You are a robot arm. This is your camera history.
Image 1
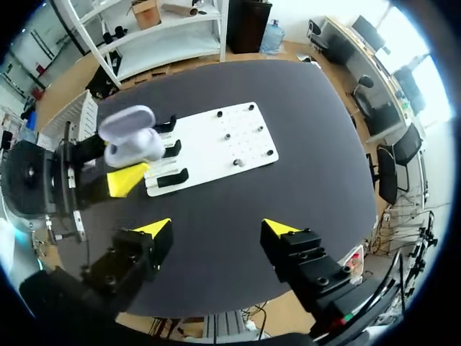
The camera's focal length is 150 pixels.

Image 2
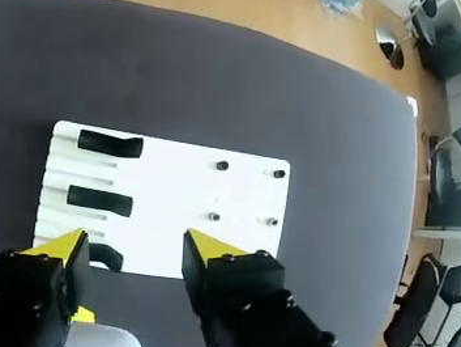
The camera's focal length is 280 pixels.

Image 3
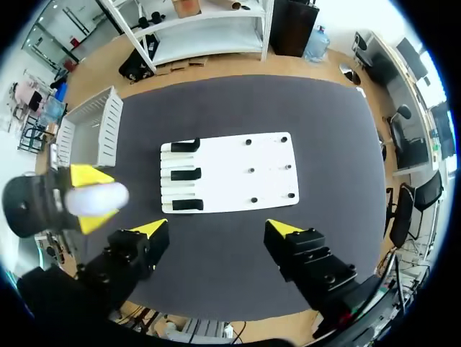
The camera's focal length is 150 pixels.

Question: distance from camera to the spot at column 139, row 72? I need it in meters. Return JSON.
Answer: {"estimate_m": 1.172}

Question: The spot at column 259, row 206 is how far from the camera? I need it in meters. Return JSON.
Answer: {"estimate_m": 0.296}

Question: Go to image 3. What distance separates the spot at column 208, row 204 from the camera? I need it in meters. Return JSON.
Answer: {"estimate_m": 0.306}

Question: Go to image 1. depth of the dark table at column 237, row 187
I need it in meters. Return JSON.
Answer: {"estimate_m": 0.312}

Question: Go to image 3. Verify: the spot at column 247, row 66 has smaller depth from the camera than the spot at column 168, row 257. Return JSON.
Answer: {"estimate": false}

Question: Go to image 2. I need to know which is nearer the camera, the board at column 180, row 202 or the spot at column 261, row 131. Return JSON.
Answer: {"estimate": "board at column 180, row 202"}

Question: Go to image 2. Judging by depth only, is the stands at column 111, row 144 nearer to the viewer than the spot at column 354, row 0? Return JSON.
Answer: {"estimate": true}

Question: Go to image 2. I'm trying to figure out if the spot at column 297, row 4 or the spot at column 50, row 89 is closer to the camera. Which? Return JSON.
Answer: {"estimate": "spot at column 50, row 89"}

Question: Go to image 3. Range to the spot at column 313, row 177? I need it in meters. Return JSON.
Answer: {"estimate_m": 0.298}

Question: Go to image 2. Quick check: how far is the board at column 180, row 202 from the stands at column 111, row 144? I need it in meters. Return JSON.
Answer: {"estimate_m": 0.100}

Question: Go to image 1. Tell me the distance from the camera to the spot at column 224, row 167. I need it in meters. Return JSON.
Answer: {"estimate_m": 0.315}

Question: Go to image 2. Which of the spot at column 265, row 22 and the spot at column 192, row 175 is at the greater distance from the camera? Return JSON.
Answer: {"estimate": "spot at column 265, row 22"}

